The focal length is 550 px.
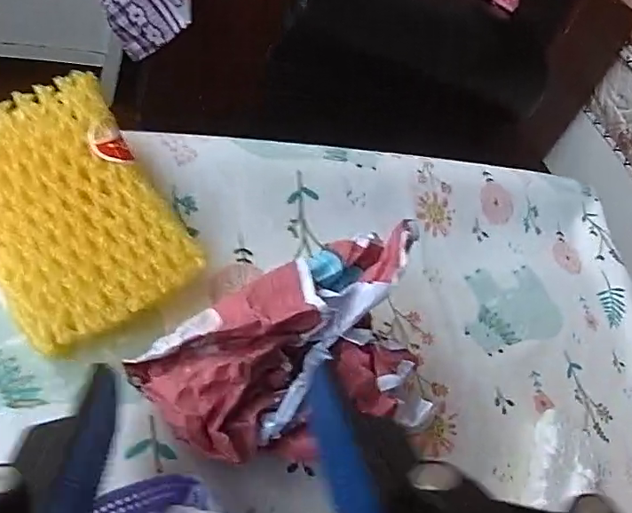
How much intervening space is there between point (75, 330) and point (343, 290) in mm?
71

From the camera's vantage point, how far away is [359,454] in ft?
0.295

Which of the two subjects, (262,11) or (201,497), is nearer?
(201,497)

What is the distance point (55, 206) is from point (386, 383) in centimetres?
10.3

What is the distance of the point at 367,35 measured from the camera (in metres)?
0.816

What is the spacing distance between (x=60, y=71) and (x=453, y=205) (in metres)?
0.884

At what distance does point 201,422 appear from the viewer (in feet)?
0.387

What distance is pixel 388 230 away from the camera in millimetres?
218

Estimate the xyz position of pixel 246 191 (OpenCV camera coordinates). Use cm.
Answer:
(-2.4, -2.3, 19.2)

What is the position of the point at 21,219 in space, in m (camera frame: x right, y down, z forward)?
(-0.080, -0.010, 0.134)

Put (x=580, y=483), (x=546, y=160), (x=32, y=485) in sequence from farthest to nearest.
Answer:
(x=546, y=160) > (x=580, y=483) > (x=32, y=485)

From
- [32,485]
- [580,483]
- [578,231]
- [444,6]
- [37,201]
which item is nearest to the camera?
[32,485]

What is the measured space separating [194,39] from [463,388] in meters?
0.726

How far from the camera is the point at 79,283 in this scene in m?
0.135

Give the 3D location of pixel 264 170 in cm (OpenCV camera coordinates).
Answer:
(-1.9, -3.1, 19.8)

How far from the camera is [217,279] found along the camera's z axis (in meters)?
0.172

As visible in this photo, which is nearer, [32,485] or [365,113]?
[32,485]

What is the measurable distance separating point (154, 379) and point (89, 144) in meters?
0.076

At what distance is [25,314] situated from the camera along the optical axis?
12.8 cm

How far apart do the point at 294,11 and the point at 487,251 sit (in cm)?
64.0

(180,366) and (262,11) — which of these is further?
(262,11)

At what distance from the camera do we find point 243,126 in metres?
0.931

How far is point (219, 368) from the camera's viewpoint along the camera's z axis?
0.123 meters
